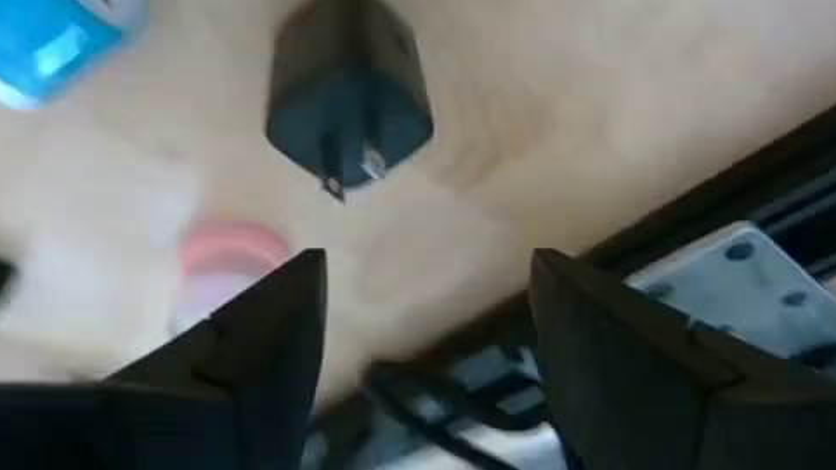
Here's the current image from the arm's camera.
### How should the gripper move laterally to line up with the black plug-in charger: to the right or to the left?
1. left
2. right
1

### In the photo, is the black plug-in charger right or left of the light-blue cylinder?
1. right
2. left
1

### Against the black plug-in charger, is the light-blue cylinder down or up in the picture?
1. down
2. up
2

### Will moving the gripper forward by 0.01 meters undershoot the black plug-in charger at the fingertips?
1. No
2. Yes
2

